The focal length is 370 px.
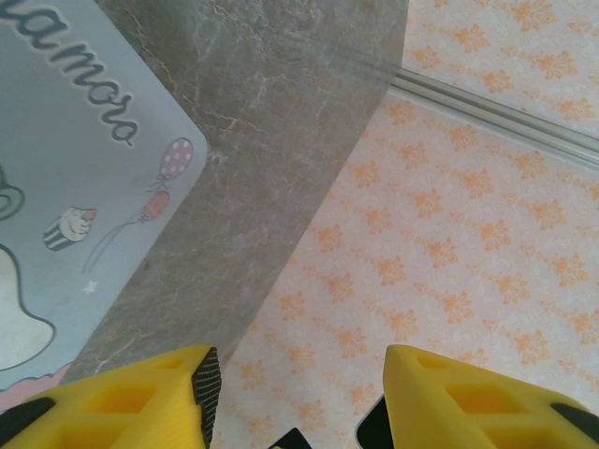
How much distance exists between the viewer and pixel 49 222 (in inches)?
4.04

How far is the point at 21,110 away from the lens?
0.08 m

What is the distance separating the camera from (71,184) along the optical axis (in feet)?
0.34

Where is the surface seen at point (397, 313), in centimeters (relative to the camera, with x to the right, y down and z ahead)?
(17.7, 15.3, 63.5)

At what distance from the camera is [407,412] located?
77 mm

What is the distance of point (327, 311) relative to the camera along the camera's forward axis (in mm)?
658

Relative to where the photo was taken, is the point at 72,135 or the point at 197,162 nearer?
the point at 72,135

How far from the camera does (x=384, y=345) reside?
2.054 feet

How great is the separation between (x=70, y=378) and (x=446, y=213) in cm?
59.9

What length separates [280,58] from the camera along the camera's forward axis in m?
0.31

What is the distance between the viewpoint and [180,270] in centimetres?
33.2

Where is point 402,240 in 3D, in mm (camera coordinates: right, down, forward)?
(194, 28, 661)

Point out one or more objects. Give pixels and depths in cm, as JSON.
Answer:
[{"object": "tin", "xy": [75, 168], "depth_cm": 10.1}]

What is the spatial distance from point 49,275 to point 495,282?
0.66 m

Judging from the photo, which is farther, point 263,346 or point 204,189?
point 263,346

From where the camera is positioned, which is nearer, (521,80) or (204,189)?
(204,189)

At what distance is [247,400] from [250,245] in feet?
1.14

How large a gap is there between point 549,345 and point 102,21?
27.83 inches
